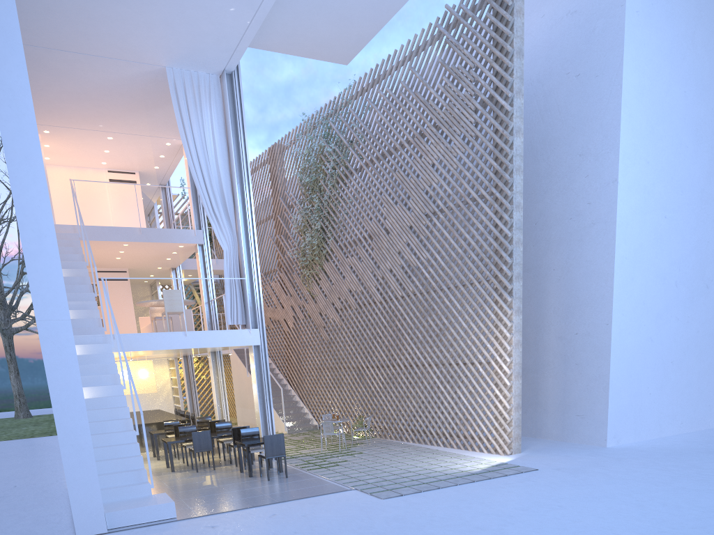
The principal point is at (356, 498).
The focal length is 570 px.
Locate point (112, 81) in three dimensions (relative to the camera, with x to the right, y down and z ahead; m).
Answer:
(-2.32, -3.97, 5.45)

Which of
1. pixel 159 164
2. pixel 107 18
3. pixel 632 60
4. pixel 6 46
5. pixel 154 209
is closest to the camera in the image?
pixel 6 46

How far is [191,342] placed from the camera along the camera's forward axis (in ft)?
18.7

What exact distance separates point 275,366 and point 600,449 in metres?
5.66

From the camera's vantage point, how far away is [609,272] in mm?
5500

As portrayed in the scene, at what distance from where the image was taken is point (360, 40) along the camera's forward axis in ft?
17.8

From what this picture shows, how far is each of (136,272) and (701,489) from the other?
8.52 m

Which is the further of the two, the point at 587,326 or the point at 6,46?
the point at 587,326

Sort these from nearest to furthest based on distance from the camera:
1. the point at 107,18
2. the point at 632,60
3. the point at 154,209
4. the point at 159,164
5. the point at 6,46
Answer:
the point at 6,46 < the point at 107,18 < the point at 632,60 < the point at 159,164 < the point at 154,209

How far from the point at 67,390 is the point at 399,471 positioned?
2.80m

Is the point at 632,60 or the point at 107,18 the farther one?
the point at 632,60

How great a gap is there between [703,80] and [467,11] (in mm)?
2401

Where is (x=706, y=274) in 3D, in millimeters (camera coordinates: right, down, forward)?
(3702, -2365, 6074)

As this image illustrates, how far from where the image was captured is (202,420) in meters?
7.42

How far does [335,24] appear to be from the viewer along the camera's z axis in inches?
203

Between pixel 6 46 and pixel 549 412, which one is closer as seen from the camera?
pixel 6 46

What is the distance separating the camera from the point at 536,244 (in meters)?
6.24

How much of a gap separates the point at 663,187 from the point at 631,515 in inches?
154

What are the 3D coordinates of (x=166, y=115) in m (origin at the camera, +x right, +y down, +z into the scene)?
(-2.08, -4.18, 6.27)

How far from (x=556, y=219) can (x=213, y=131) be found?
3548 millimetres

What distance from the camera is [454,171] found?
5606 mm

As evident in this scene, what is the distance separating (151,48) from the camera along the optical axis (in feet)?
16.2

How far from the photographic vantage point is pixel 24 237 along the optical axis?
3359 millimetres
